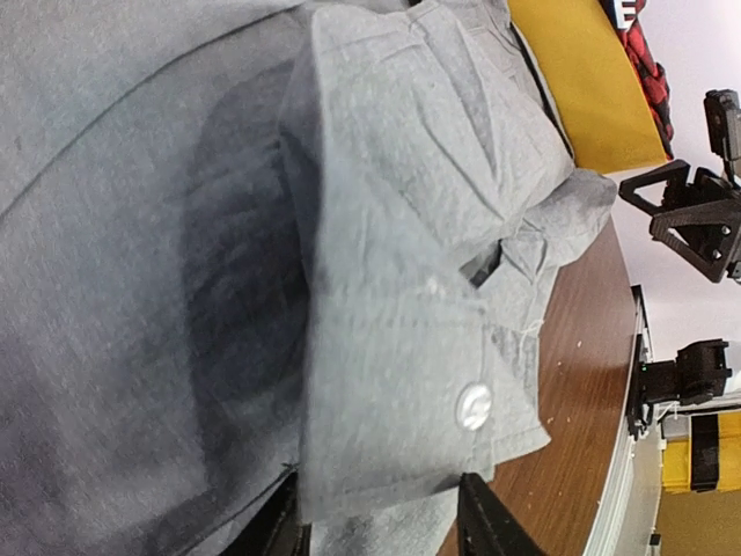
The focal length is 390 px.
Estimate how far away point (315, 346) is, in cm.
9.3
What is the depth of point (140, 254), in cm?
8.7
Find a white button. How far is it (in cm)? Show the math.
Position in the image: (472, 405)
Edges: (474, 383), (474, 430)
Size in pixels = 430 − 383 = 47 px
Real size ≈ 1.4 cm
Depth = focal length × real size / size in pixels = 390 × 1.4 / 47 = 11.6 cm
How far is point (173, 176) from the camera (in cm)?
10.0
